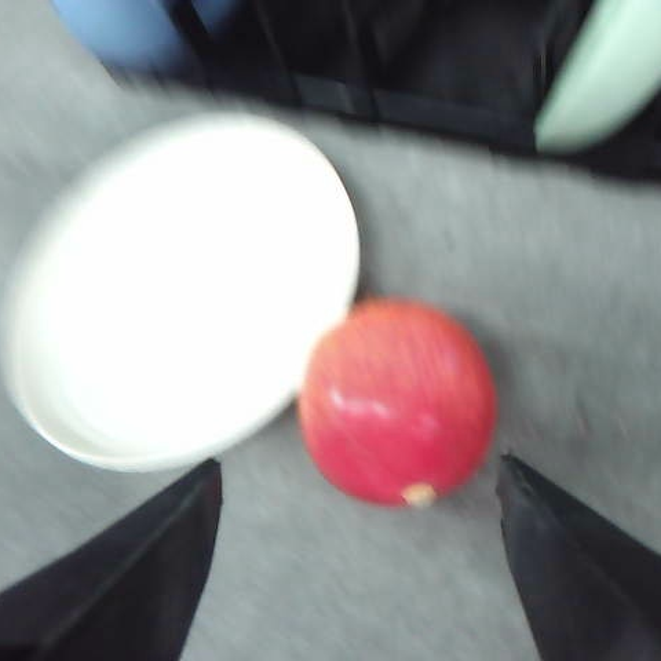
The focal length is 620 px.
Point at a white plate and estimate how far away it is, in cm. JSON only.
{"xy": [175, 292], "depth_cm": 35.4}
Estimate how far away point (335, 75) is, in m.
0.37
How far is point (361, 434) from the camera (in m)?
0.22
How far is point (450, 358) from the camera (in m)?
0.23
